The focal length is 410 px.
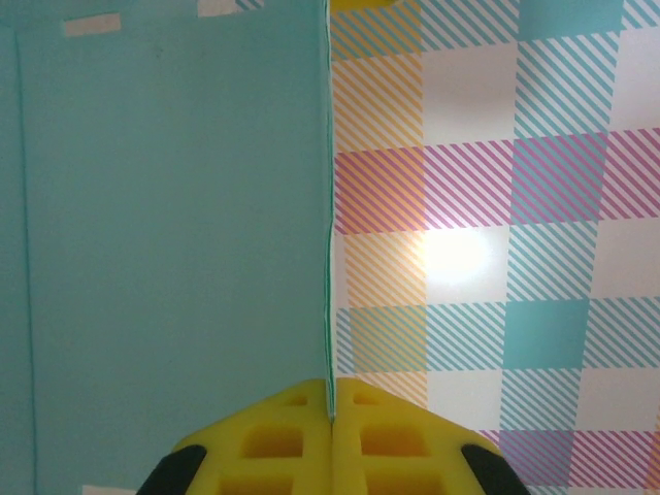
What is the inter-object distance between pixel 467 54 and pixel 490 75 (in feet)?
0.098

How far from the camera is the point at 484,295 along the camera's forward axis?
44.8cm

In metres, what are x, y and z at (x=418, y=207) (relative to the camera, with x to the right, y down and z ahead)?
(0.098, -0.043, 0.426)

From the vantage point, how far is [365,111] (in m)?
0.402

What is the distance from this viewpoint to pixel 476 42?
0.375m

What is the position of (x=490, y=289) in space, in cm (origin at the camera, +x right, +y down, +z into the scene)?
(18.2, 4.4, 44.5)

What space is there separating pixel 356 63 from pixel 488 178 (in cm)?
17.5

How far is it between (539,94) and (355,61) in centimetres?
17.9

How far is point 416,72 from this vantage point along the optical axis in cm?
38.7

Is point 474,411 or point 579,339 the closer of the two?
point 579,339

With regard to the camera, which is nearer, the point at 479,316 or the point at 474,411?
the point at 479,316

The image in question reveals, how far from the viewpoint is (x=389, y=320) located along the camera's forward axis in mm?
468

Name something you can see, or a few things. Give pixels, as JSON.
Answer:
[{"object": "paper box", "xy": [165, 237]}]

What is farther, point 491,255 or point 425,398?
point 425,398

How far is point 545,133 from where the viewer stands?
1.288 feet

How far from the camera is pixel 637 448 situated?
0.488 metres

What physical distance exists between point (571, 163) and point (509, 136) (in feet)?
0.222

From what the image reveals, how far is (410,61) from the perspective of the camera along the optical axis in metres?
0.384
